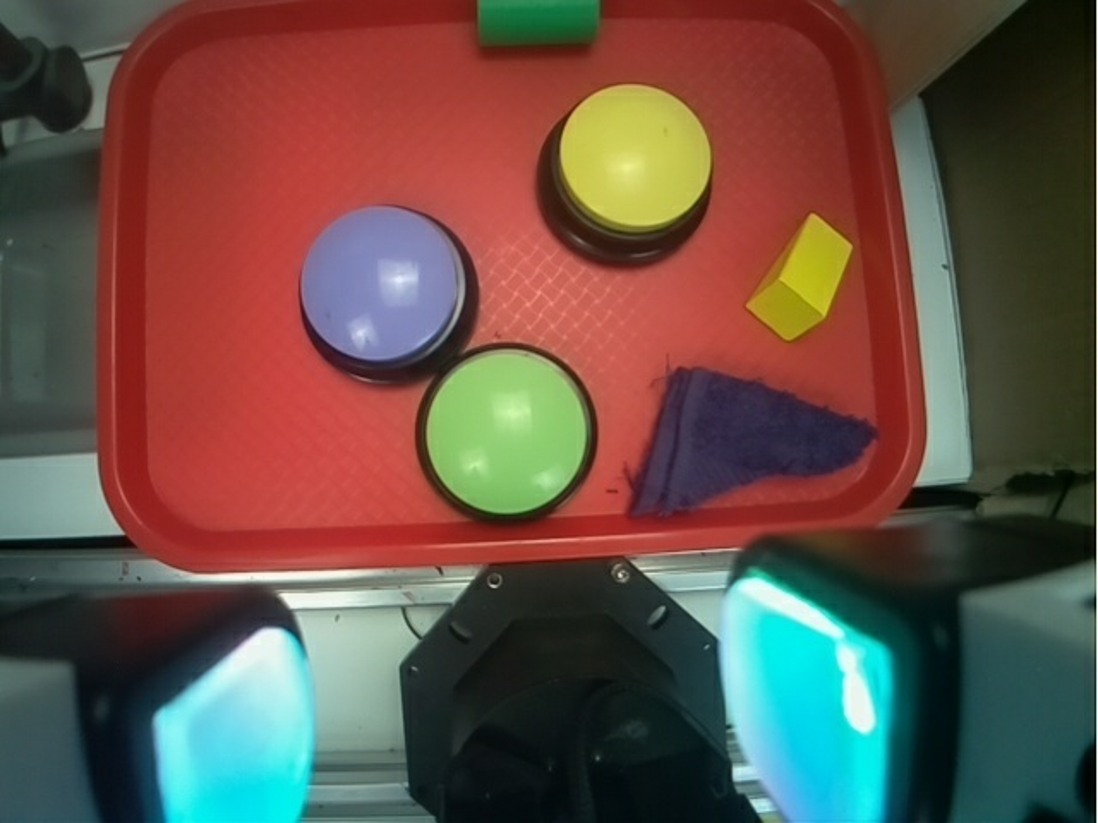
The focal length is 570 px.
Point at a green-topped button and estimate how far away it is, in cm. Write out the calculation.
Location: (506, 431)
Endpoints: (506, 345), (506, 520)
Size in the image = 520 - 345 = 175 px
Actual size ≈ 7.7 cm
Depth = focal length · actual size / size in the image = 570 · 7.7 / 175 = 25.1 cm
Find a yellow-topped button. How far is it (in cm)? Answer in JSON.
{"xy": [630, 168], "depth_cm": 25.1}
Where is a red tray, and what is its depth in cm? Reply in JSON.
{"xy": [208, 446], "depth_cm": 27.7}
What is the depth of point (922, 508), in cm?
30.2
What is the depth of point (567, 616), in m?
0.262
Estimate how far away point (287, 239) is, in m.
0.283
